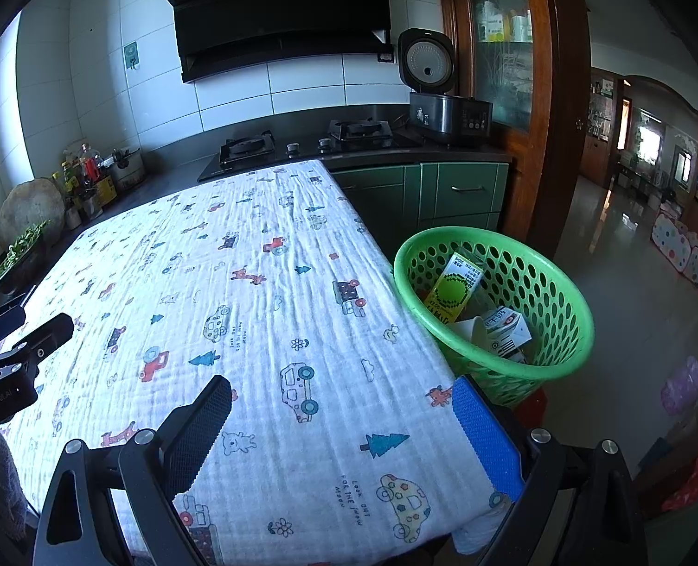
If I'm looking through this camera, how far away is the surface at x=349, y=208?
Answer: 449 mm
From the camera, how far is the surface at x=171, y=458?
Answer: 57 mm
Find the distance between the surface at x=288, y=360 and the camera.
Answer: 228 mm
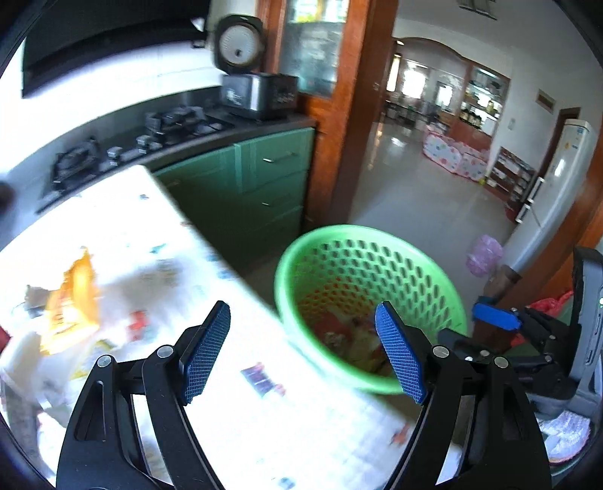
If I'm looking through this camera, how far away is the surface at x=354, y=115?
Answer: 880 mm
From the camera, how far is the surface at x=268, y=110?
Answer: 771 mm
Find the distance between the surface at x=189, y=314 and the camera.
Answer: 215 mm
